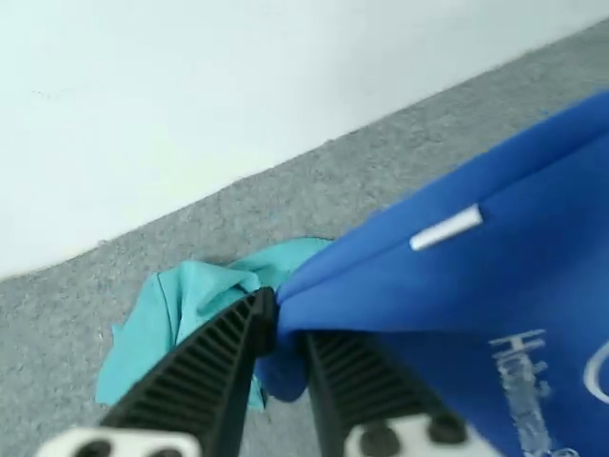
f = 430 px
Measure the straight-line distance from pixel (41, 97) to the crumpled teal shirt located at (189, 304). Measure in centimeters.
Roughly 20.8 centimeters.
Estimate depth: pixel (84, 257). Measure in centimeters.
Estimated at 50.1 centimeters.
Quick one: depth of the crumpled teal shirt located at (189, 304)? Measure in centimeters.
Around 34.7 centimeters.
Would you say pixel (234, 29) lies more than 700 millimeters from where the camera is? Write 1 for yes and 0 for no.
0
